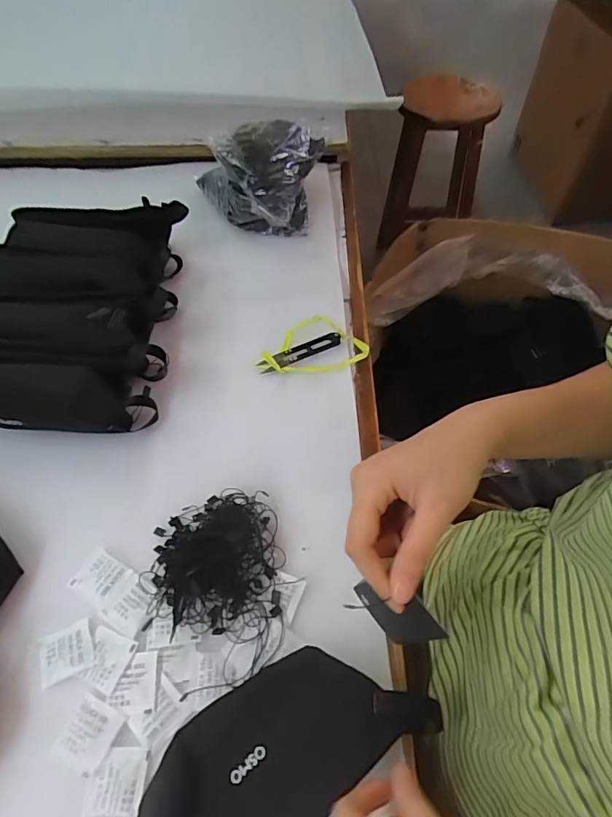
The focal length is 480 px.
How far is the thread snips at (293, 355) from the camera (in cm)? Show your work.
Opposite edges: (259, 368), (341, 336)
True size ≈ 10.2 cm
Size in pixels = √((341 − 259)² + (368 − 336)²) = 88 px
Distance = focal length × true size / size in pixels = 480 × 10.2 / 88 = 55.6 cm
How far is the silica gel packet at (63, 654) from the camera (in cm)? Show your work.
Opposite edges: (87, 619), (41, 689)
True size ≈ 6.6 cm
Size in pixels = √((87 − 41)² + (689 − 619)²) = 84 px
Distance = focal length × true size / size in pixels = 480 × 6.6 / 84 = 37.7 cm
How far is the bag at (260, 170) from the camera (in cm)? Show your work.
Opposite edges: (196, 183), (323, 138)
True size ≈ 19.0 cm
Size in pixels = √((323 − 196)² + (183 − 138)²) = 135 px
Distance = focal length × true size / size in pixels = 480 × 19.0 / 135 = 67.6 cm
